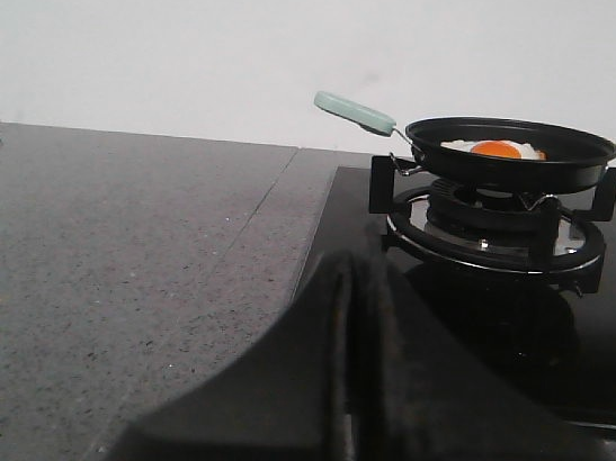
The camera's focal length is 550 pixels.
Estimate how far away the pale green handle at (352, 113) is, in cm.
41.1
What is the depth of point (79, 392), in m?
0.25
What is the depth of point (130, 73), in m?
0.73
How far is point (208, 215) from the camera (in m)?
0.48
